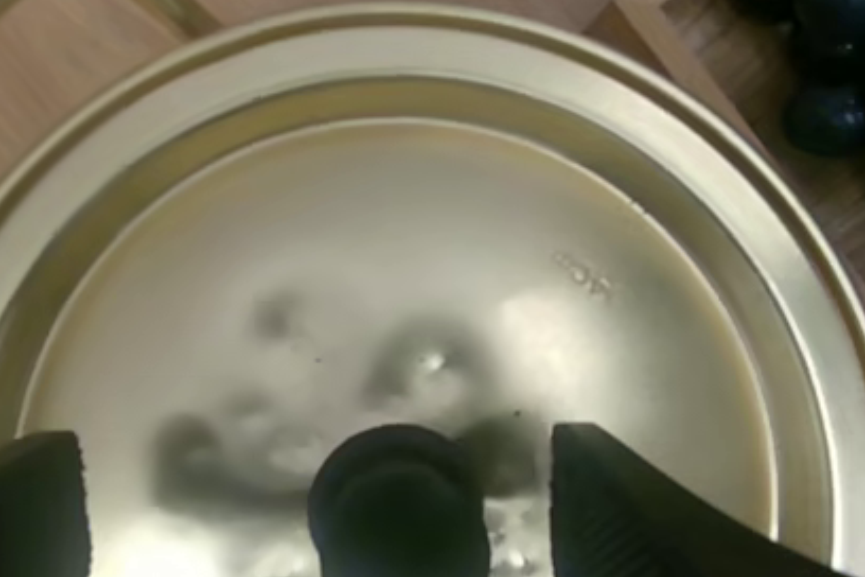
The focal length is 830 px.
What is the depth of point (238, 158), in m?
0.143
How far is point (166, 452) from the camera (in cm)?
13.8
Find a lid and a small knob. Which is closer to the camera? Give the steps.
Lid: at (333, 225), depth ≈ 14.3 cm
Small knob: at (393, 501), depth ≈ 11.1 cm
Compare the depths: 11.1 < 14.3
Closer: small knob
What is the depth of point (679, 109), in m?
0.143
